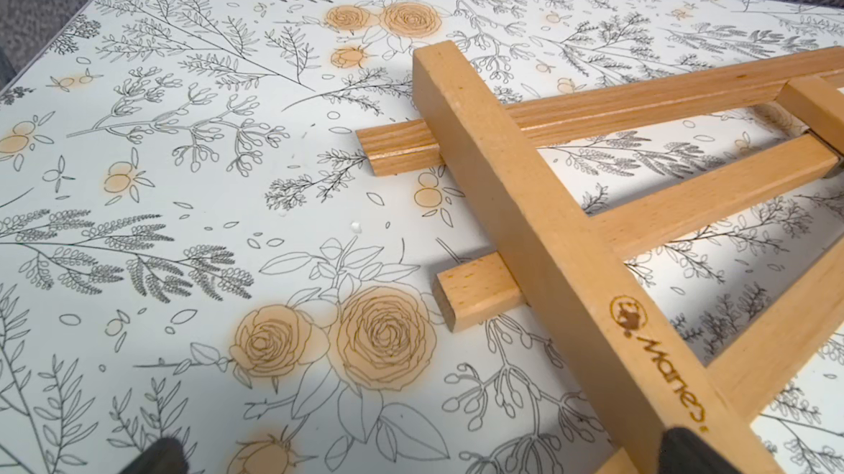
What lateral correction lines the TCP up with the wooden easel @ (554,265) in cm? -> Looks like 4.4 centimeters to the right.
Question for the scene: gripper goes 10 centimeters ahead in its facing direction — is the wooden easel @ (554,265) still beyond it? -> no
